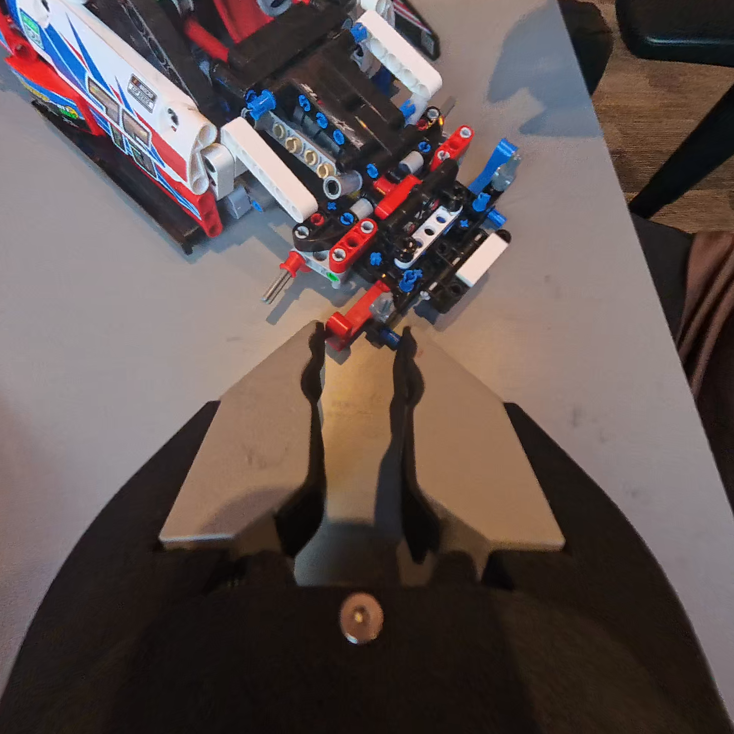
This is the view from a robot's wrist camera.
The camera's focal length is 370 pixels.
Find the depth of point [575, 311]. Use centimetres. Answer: ~17.1 cm.
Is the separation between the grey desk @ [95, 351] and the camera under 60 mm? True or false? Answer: False.
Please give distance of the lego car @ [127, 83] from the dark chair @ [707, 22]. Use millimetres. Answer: ~332 mm.
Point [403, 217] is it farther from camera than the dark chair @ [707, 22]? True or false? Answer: False.
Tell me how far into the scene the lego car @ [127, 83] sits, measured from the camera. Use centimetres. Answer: ~11.9 cm.
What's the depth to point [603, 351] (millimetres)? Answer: ~167 mm.
